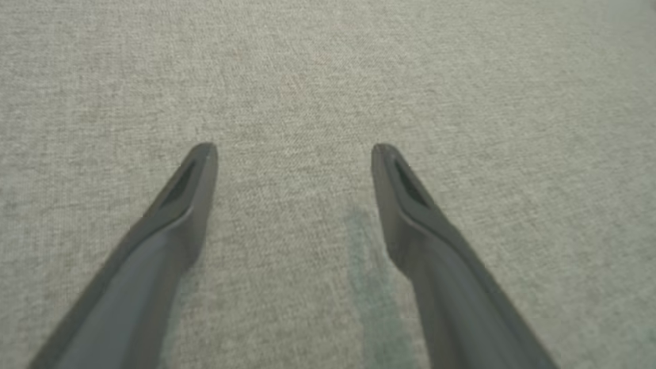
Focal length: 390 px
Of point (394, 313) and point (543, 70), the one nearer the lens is point (394, 313).
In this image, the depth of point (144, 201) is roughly 9.9 centimeters.
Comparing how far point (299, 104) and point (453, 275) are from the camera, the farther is point (299, 104).
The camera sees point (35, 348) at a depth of 7.5 centimeters.
